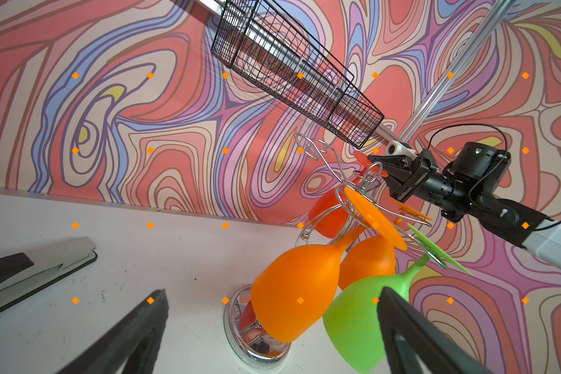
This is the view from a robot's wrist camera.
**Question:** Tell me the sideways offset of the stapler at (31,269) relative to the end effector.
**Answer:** 12.4 in left

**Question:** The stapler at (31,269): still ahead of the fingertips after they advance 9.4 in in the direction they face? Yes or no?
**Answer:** No

